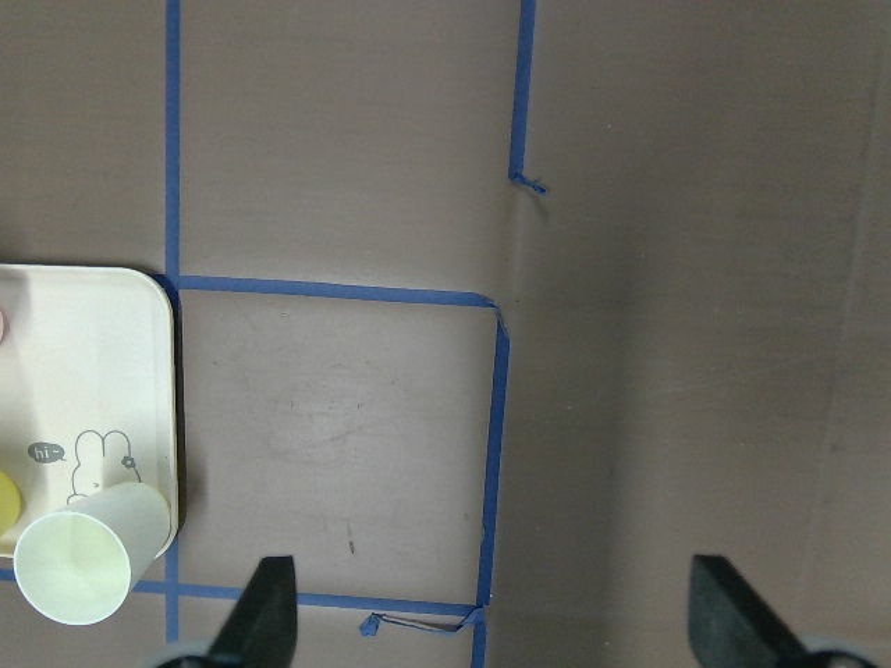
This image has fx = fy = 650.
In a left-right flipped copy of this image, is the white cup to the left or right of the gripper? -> right
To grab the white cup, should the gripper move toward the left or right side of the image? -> left
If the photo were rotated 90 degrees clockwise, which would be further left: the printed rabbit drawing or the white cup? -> the white cup
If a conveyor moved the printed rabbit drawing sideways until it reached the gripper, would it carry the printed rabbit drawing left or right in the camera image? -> right
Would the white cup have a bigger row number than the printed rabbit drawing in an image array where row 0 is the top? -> yes
